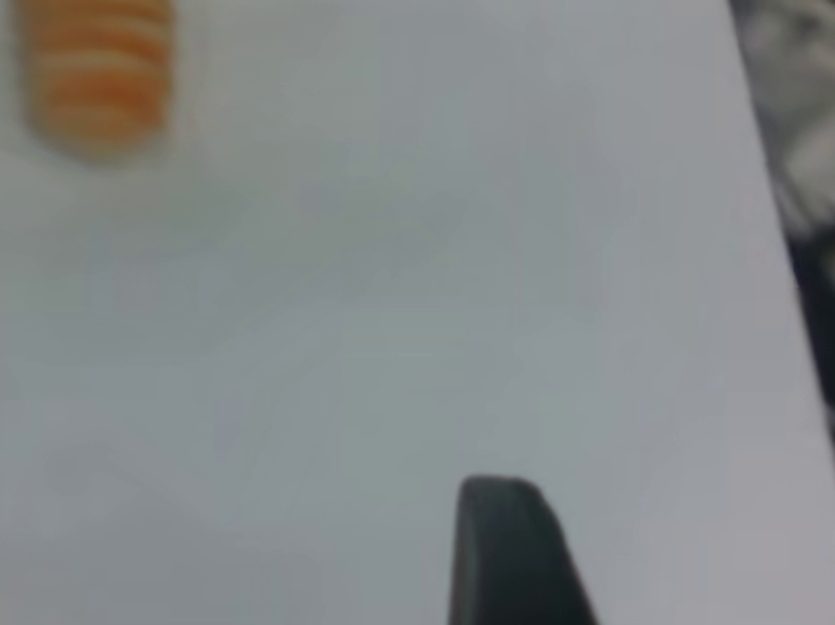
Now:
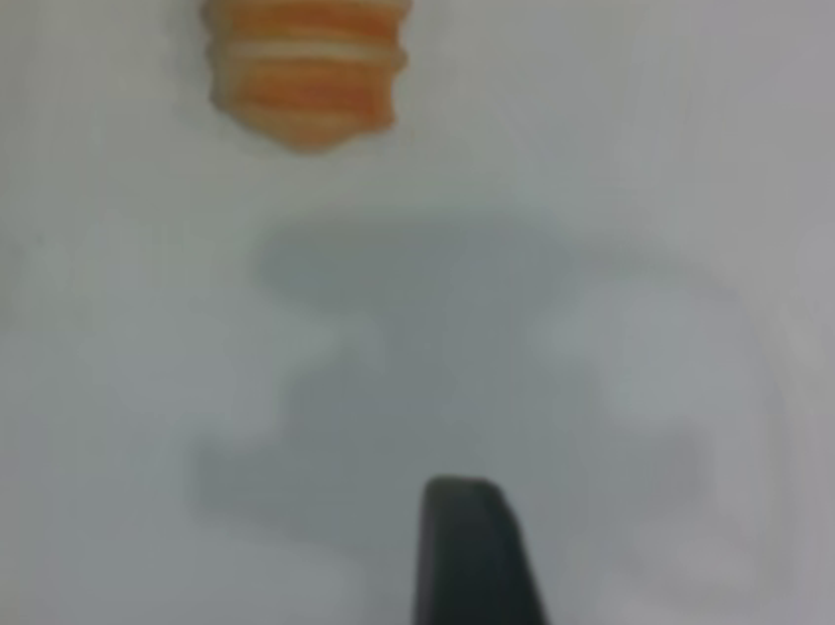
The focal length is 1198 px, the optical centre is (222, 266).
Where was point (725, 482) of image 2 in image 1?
[463, 415]
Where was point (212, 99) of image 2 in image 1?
[19, 119]
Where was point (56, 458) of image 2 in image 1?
out of view
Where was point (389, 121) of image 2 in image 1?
[163, 124]
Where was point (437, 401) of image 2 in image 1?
[217, 355]
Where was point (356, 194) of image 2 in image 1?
[144, 196]
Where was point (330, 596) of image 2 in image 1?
[130, 523]
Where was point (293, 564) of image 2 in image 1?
[96, 496]
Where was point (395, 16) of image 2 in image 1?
[164, 49]
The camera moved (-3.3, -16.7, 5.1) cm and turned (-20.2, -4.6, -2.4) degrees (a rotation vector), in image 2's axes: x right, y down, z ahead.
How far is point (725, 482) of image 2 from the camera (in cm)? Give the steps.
Match in image 1: (463, 415)
Lens distortion: small
With the camera's turn undone = (463, 415) rotated by (20.2, 4.6, 2.4) degrees = (573, -2)
Parallax in y = -2 − 482 = -484 px
Pixels from centre = -2 − 266 = -268 px
Depth = (focal length × move down − pixels from centre × move ahead) / parallax = (1198 × (-16.7) − (-268) × 5.1) / (-484) = (-20006.6 − (-1366.8)) / (-484) = -18639.8 / (-484) = 38.5 cm
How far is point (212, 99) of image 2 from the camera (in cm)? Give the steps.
Match in image 1: (19, 119)
Lens distortion: small
With the camera's turn undone = (19, 119) rotated by (20.2, 4.6, 2.4) degrees = (117, -353)
Parallax in y = -353 − 99 = -452 px
Pixels from centre = -353 − 266 = -619 px
Depth = (focal length × move down − pixels from centre × move ahead) / parallax = (1198 × (-16.7) − (-619) × 5.1) / (-452) = (-20006.6 − (-3156.9)) / (-452) = -16849.7 / (-452) = 37.3 cm
